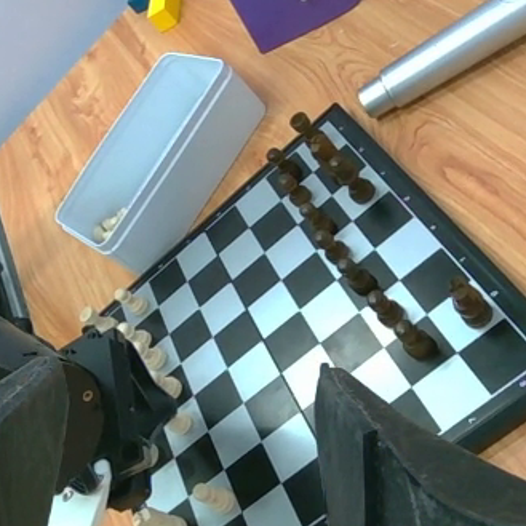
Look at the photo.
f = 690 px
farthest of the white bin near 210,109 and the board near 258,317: the white bin
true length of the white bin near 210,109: 0.184 m
